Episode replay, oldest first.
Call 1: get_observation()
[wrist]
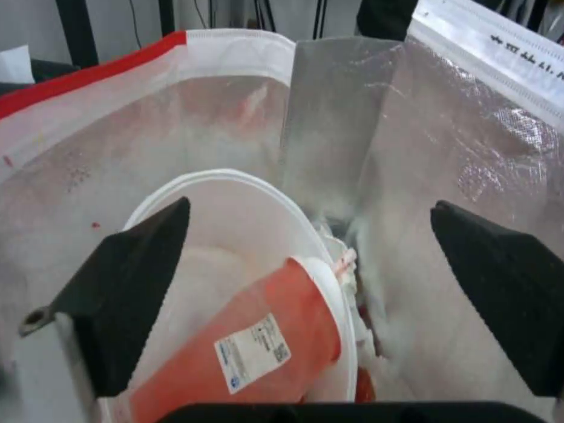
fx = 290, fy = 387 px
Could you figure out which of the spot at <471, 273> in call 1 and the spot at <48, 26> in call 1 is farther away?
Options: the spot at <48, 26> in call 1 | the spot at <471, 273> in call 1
the spot at <48, 26> in call 1
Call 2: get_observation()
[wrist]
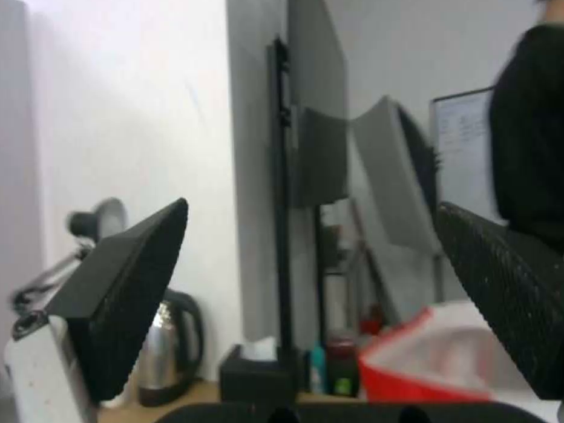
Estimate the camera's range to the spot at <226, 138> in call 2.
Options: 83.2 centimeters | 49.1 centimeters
83.2 centimeters
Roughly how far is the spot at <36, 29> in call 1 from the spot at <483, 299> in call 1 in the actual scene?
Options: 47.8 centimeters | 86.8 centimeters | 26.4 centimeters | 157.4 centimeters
86.8 centimeters
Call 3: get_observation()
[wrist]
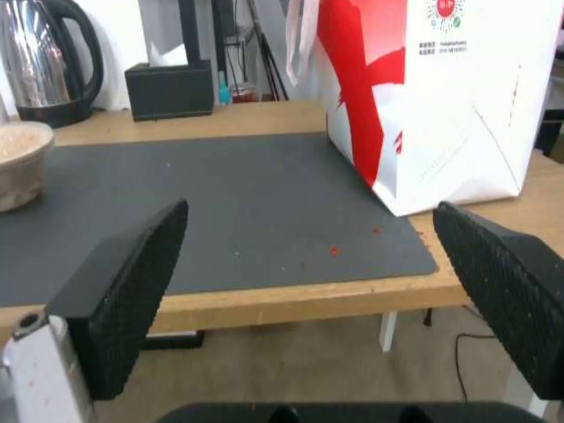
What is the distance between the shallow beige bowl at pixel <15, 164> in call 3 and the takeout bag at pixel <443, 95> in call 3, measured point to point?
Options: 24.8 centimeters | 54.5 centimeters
54.5 centimeters
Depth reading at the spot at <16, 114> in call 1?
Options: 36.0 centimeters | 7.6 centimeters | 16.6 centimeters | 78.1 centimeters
16.6 centimeters
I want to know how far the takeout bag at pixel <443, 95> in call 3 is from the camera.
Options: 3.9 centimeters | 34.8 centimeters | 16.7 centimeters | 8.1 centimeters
34.8 centimeters
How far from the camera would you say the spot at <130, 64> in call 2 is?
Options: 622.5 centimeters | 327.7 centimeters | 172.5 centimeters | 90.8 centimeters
90.8 centimeters
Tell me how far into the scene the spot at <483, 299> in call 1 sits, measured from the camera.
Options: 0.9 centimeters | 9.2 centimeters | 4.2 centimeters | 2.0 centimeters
9.2 centimeters
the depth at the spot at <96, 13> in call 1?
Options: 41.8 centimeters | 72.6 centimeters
72.6 centimeters
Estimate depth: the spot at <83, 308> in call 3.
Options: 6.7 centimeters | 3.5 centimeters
6.7 centimeters
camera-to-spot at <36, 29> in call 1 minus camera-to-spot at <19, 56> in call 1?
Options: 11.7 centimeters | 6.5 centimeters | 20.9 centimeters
11.7 centimeters
